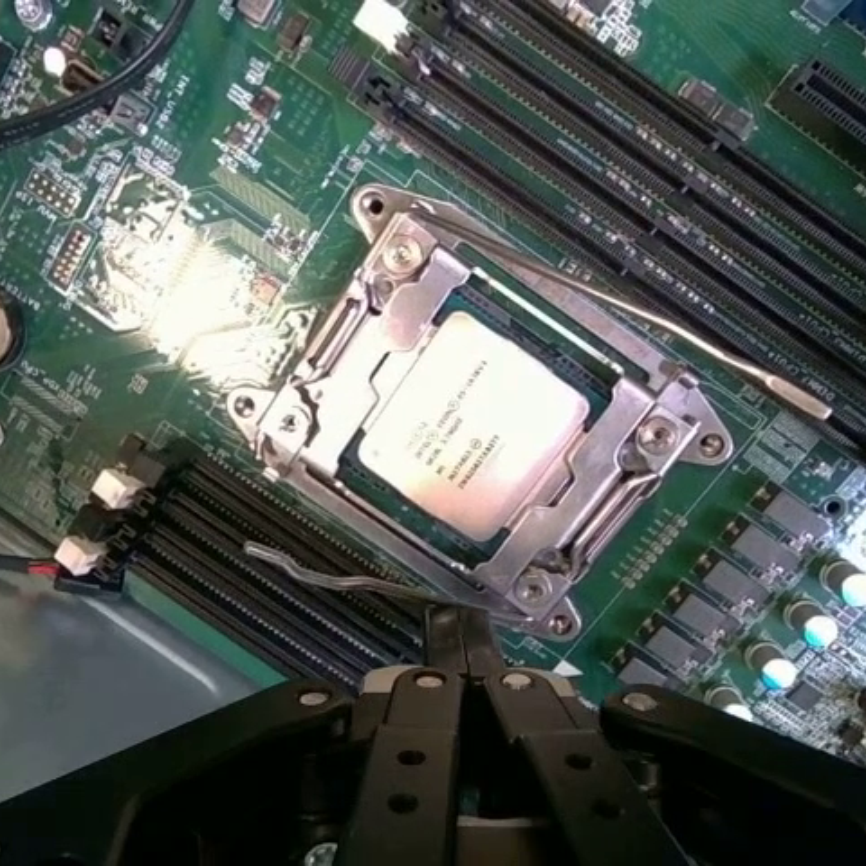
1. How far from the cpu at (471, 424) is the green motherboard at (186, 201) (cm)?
8.3 cm
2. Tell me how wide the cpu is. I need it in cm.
3.7 cm
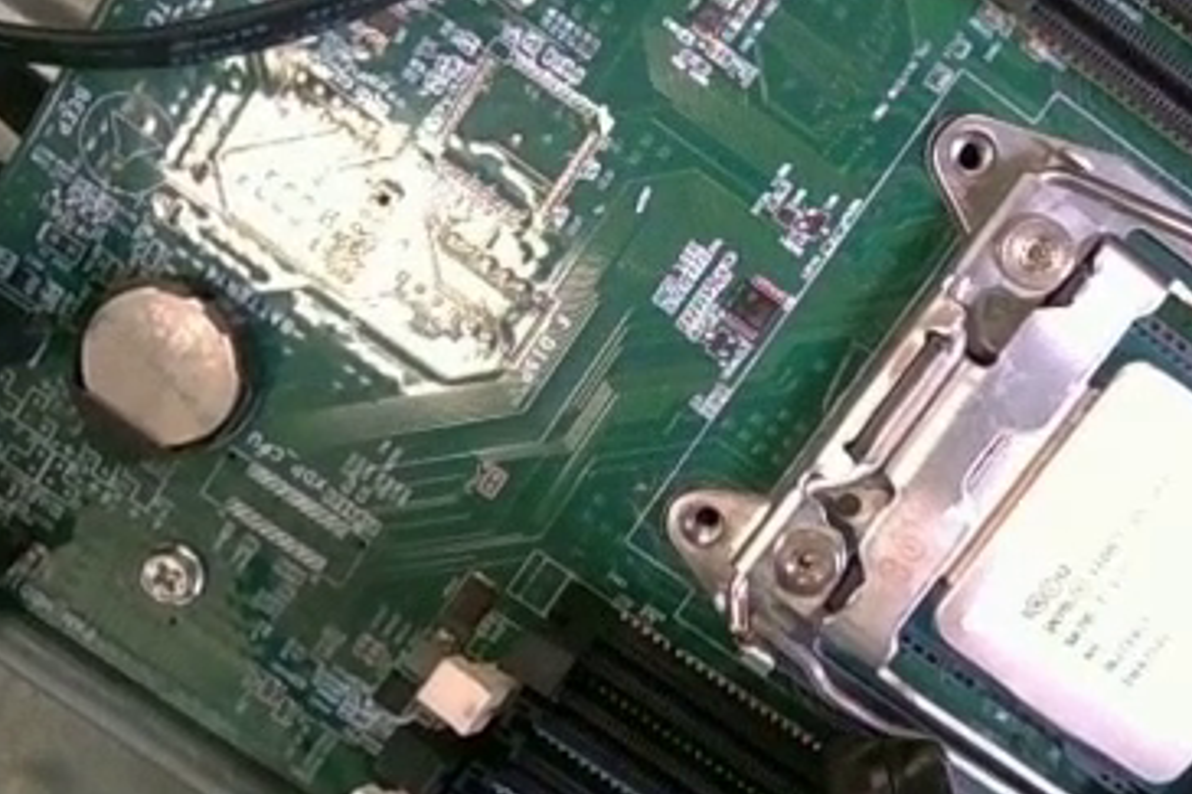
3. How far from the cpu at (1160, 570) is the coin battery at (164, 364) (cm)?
12.4 cm
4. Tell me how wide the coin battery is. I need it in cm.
2.2 cm
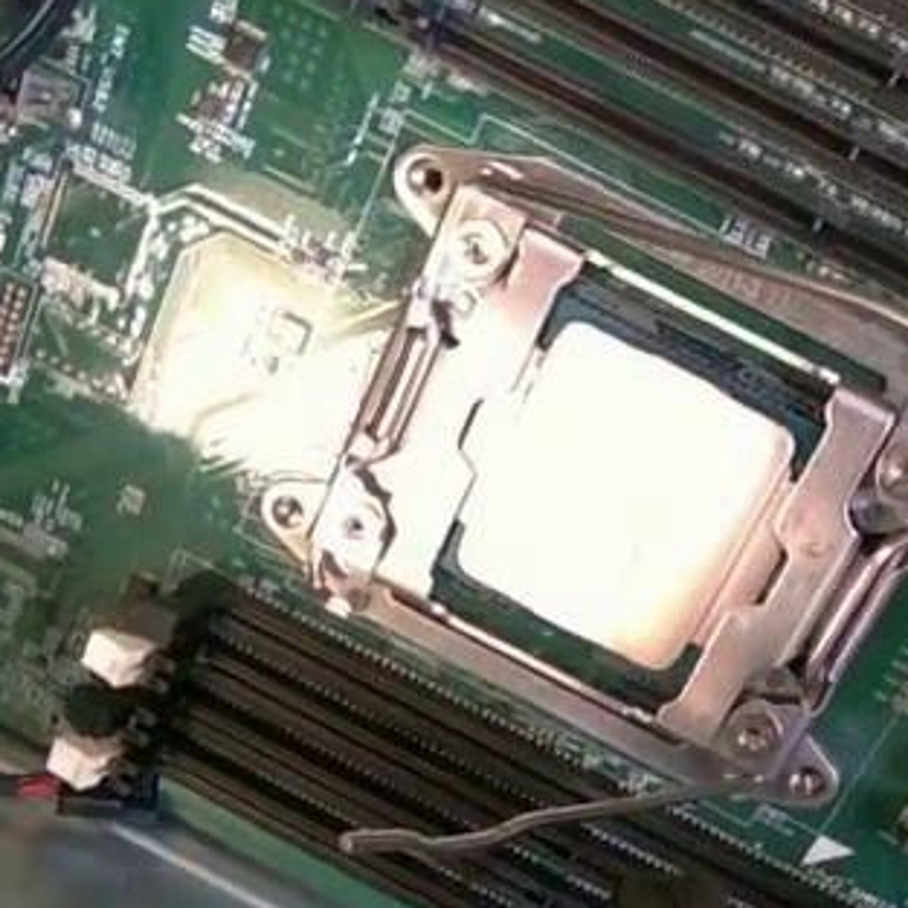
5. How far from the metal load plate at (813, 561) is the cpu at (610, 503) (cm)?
3.1 cm
